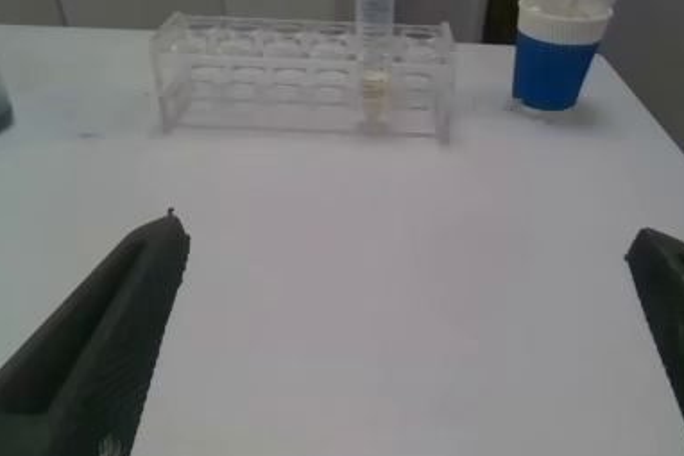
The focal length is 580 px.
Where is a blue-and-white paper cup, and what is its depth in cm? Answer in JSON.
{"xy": [561, 31], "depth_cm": 46.9}
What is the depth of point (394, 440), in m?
0.263
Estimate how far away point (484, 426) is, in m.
0.271
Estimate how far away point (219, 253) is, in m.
0.362
